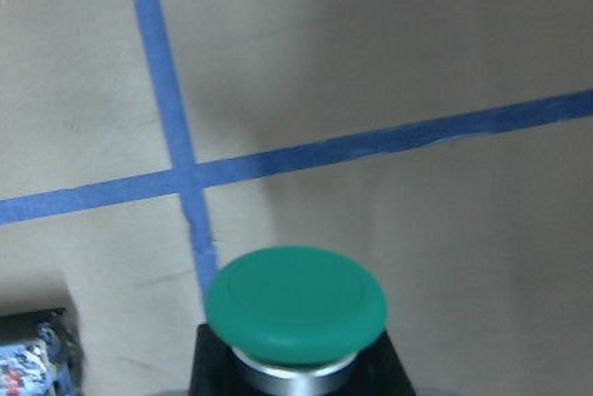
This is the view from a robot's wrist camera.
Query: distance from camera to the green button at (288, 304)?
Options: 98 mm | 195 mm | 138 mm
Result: 138 mm
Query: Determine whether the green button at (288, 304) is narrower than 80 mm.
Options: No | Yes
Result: Yes
